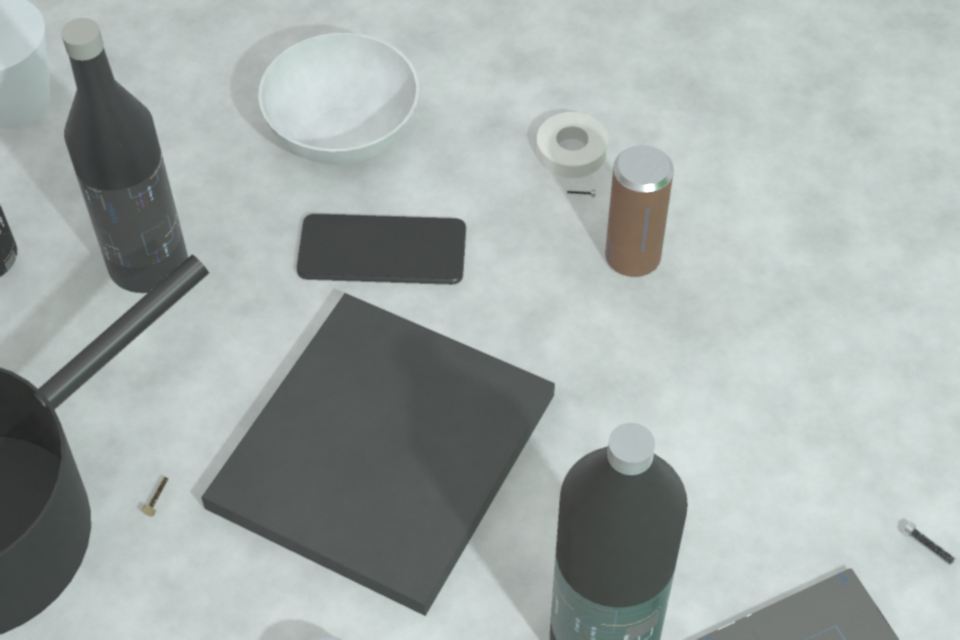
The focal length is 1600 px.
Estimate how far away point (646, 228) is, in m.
1.43
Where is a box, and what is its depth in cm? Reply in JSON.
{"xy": [381, 451], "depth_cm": 136.3}
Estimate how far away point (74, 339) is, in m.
1.46
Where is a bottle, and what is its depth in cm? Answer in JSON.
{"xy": [617, 541], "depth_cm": 106.6}
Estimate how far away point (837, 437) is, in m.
1.39
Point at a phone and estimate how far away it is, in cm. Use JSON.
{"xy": [382, 249], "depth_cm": 150.4}
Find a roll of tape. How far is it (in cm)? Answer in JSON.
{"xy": [572, 159], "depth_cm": 155.2}
